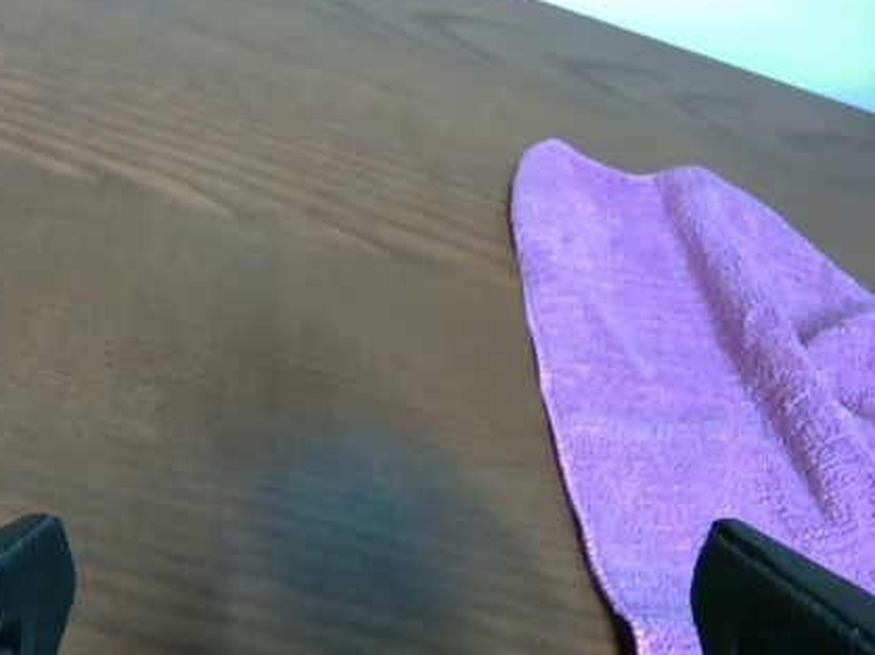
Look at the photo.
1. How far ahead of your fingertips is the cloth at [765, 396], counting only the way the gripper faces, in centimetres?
20.6 cm
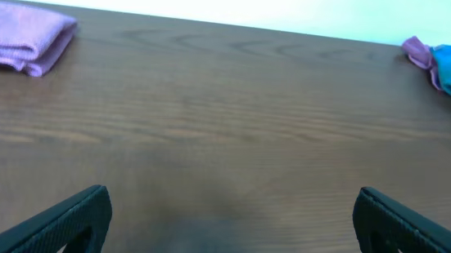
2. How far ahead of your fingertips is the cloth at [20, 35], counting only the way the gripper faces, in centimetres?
26.0 cm
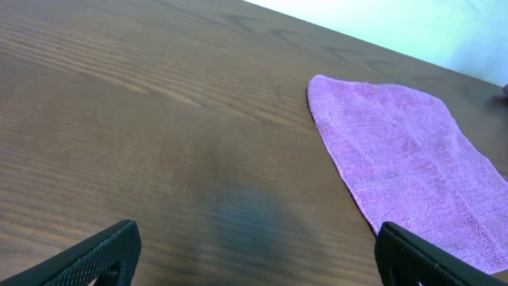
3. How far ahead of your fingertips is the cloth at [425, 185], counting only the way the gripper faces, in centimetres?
20.6 cm
